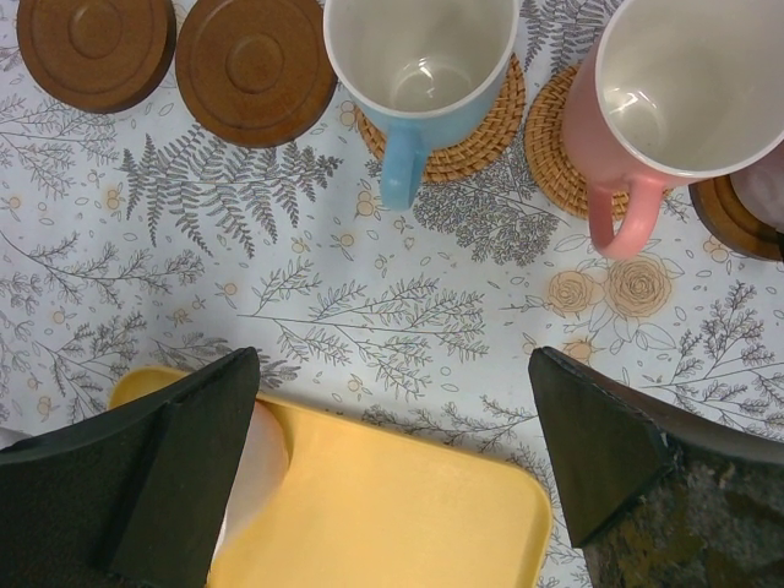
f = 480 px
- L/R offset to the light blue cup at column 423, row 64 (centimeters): right 1.6
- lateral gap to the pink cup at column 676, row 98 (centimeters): right 15.3
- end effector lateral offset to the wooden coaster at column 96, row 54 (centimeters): left 20.6
